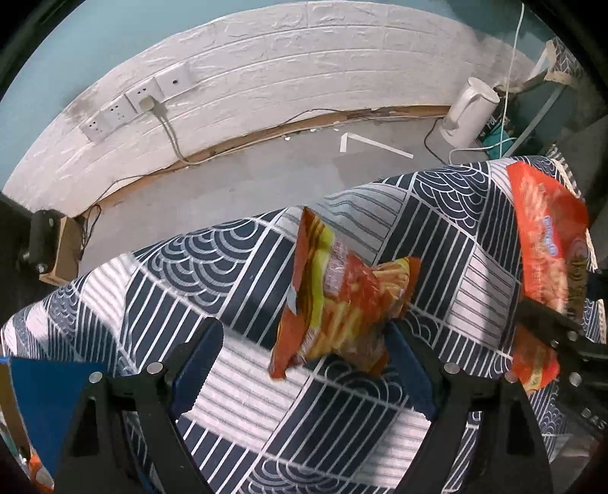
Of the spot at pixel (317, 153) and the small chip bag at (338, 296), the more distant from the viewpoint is the spot at pixel (317, 153).
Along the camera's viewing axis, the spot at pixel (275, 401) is 13.1 cm out.
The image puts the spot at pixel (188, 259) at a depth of 14.3 cm.
